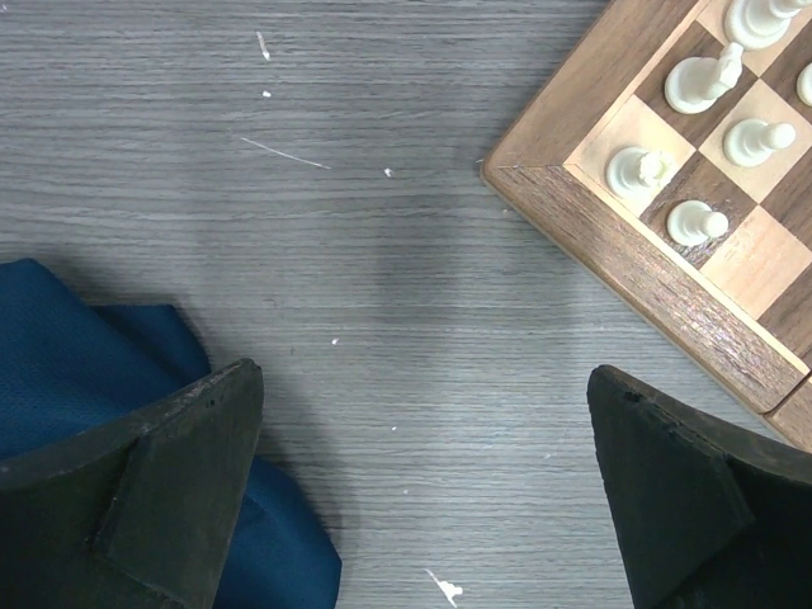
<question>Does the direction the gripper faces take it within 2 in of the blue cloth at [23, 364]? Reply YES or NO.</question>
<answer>NO.</answer>
